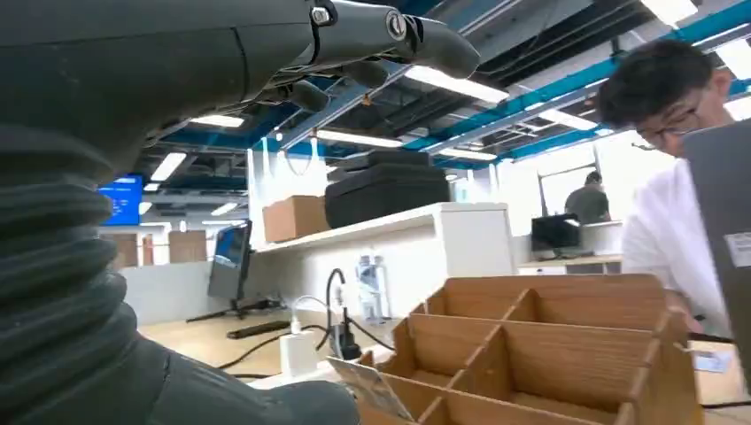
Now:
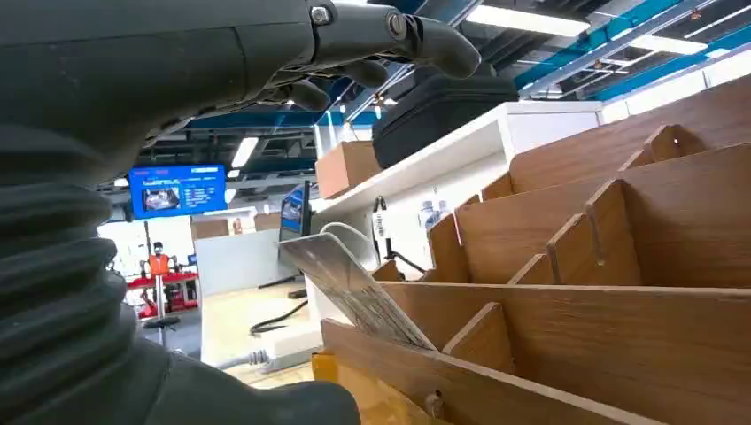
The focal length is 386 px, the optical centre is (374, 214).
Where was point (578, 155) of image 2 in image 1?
[489, 294]
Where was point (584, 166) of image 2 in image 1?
[492, 302]
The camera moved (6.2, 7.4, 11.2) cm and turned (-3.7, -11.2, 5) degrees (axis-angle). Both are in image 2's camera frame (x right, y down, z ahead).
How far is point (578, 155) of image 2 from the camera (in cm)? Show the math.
Match in image 1: (489, 294)
Lens distortion: small
Without the rotation = (489, 294) rotated by (3.7, 11.2, -5) degrees = (582, 259)
Disparity in y = 259 - 155 = 104 px
Pixels from centre = 259 - 214 = 45 px
Depth = (focal length * move down - pixels from centre * move ahead) / disparity = (386 * 7.4 - 45 * 11.2) / 104 = (2856.4 - 504) / 104 = 2352.4 / 104 = 22.6 cm
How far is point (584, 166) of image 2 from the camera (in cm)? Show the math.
Match in image 1: (492, 302)
Lens distortion: small
Without the rotation = (492, 302) rotated by (3.7, 11.2, -5) degrees = (586, 268)
Disparity in y = 268 - 166 = 102 px
Pixels from centre = 268 - 214 = 54 px
Depth = (focal length * move down - pixels from centre * move ahead) / disparity = (386 * 7.4 - 54 * 11.2) / 102 = (2856.4 - 604.8) / 102 = 2251.6 / 102 = 22.1 cm
